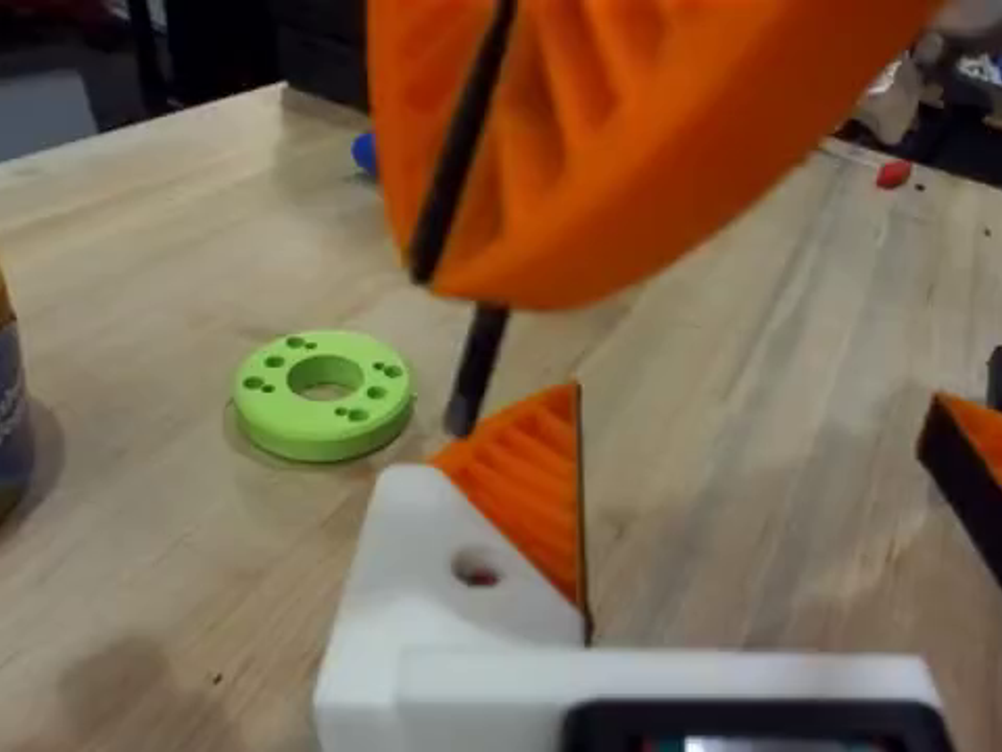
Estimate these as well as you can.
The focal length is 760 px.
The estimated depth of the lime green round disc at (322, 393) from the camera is 41.1 centimetres.
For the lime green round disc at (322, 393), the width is 8.5 centimetres.
